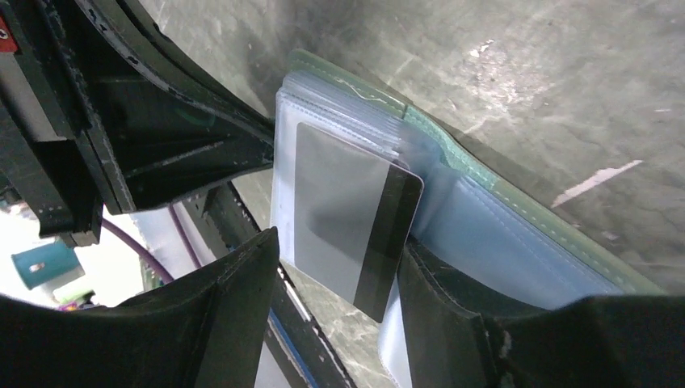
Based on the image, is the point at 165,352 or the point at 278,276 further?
the point at 278,276

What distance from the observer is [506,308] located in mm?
68

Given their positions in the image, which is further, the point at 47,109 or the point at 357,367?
the point at 357,367

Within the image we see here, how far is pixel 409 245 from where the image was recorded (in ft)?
0.399

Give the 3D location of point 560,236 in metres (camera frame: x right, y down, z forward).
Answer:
(0.063, 0.013, 0.104)

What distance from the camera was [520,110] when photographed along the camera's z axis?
0.333ft

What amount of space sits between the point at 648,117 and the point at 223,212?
0.294 metres

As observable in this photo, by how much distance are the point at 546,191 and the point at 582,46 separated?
0.133 feet

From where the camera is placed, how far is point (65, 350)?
0.138ft

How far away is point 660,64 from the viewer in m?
0.077

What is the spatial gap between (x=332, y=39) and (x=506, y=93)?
7.7cm

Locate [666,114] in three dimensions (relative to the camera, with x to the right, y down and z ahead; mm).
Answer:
(72, -18, 79)

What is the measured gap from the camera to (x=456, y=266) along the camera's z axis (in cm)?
12.4

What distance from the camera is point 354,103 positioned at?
0.421 feet

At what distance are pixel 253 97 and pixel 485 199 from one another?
0.152m

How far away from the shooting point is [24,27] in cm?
8.6

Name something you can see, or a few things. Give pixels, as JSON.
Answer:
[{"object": "clear sleeve", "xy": [283, 162]}]

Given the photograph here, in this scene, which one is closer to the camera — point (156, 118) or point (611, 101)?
point (611, 101)
